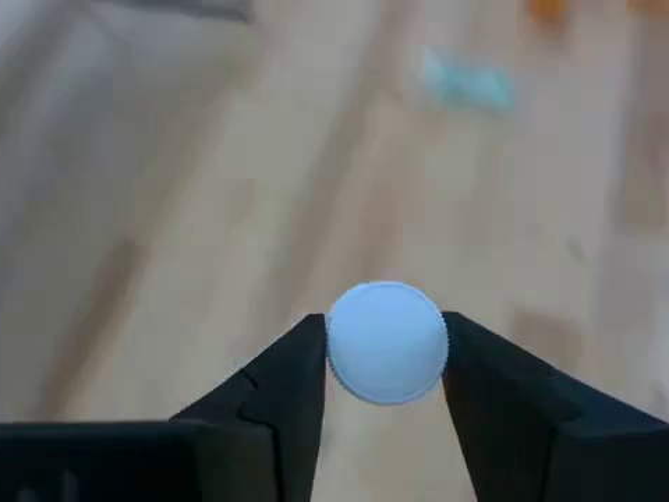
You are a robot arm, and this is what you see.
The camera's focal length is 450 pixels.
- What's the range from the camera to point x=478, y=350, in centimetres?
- About 8.3 centimetres
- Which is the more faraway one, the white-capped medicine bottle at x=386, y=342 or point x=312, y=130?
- Point x=312, y=130
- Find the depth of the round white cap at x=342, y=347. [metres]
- About 0.094 metres
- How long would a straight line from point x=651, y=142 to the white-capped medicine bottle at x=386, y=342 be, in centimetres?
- About 35.1 centimetres
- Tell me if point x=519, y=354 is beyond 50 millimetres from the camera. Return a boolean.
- True
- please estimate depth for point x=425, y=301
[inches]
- About 3.9 inches
